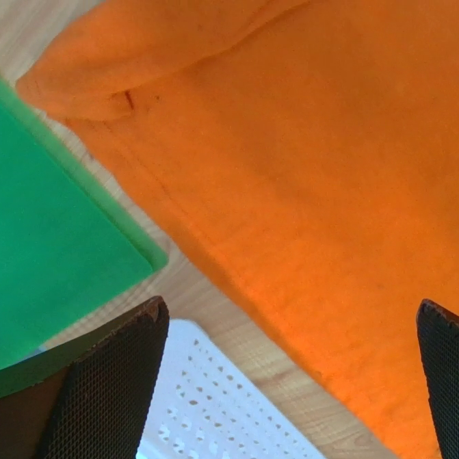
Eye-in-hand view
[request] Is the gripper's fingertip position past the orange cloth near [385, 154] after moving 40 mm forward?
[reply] no
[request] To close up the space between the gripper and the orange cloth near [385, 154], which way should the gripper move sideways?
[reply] right
